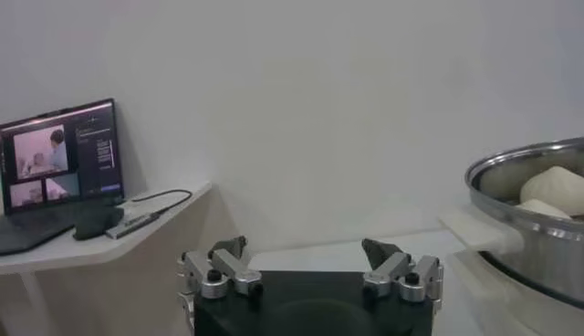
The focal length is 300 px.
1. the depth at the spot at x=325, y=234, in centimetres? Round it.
approx. 74 centimetres
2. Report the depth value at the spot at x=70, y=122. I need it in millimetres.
approx. 782 millimetres
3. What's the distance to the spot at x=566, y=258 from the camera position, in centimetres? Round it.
approx. 24 centimetres
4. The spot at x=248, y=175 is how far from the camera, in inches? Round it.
approx. 29 inches
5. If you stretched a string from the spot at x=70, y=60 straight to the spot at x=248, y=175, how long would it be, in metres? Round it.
approx. 0.56 metres
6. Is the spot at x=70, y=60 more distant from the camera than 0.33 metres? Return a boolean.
true
